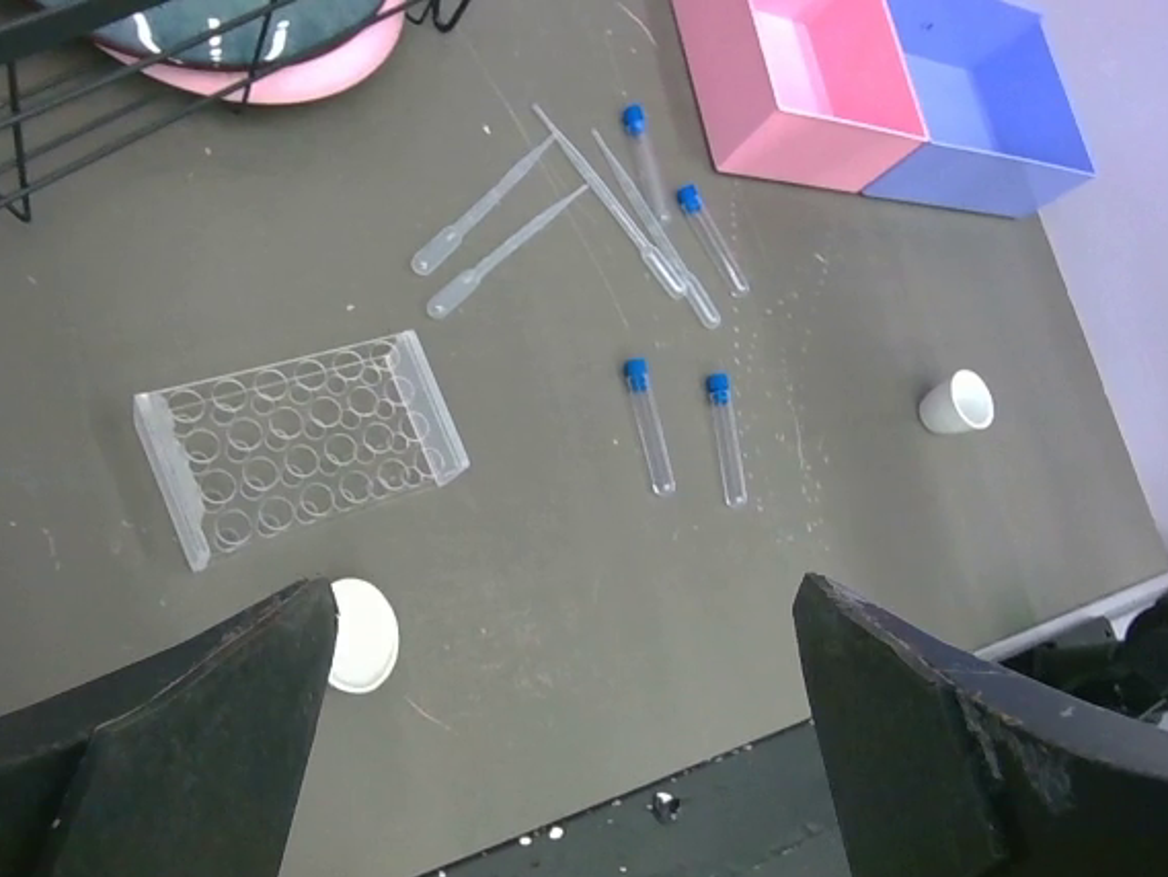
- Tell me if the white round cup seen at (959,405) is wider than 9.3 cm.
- No
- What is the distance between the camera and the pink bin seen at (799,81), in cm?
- Its depth is about 64.8 cm.
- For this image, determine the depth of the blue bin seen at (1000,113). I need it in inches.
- 29.9 in, roughly.
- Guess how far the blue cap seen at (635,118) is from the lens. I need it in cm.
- Roughly 54.7 cm from the viewpoint.
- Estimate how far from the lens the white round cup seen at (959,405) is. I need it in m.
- Roughly 0.590 m.
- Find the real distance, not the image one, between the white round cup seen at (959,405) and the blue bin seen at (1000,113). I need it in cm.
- Best guess: 36.5 cm.
